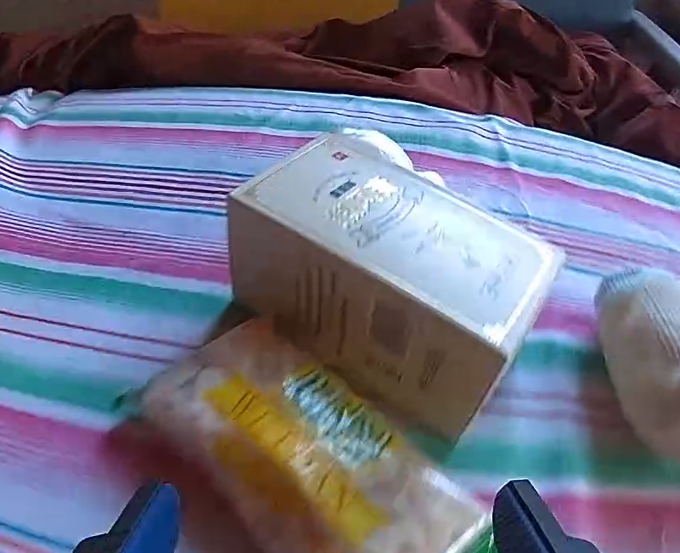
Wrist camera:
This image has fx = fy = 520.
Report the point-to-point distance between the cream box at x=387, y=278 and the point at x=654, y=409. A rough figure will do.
About 99 mm.
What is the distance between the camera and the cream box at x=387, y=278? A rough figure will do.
About 138 mm.
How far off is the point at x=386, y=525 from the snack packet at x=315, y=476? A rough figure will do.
About 22 mm.
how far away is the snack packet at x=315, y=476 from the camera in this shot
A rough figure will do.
About 123 mm.
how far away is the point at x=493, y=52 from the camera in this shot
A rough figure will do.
About 437 mm.
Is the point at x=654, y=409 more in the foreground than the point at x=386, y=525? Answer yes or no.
No.
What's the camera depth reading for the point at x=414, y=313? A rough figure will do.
About 137 mm.
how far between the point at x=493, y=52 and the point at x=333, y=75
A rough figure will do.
About 196 mm.
